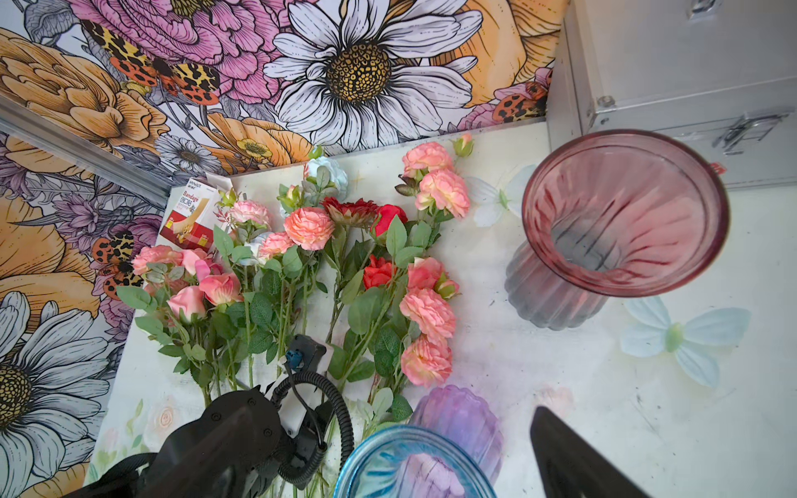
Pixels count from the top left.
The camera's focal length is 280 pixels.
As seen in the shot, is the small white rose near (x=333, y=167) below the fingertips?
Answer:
No.
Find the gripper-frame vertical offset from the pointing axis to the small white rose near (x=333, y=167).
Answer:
The up/down offset of the small white rose near (x=333, y=167) from the tool axis, in the gripper frame, is 0.8 cm up.
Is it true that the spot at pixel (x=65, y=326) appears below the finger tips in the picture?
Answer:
No.
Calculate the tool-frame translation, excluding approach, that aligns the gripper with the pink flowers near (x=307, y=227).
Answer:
In gripper coordinates, pointing the fingers straight at the pink flowers near (x=307, y=227) calls for a shift of 12.6 cm to the left and 5.5 cm down.
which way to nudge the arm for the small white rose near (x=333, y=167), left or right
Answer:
Relative to the end effector, the small white rose near (x=333, y=167) falls on the left.
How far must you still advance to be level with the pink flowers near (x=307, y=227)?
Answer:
The along-axis distance from the fingertips to the pink flowers near (x=307, y=227) works out to 32.4 cm.
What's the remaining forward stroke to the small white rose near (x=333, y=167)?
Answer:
Ignoring sideways offset, the small white rose near (x=333, y=167) is ahead of the fingertips along the approach axis by 42.0 cm.
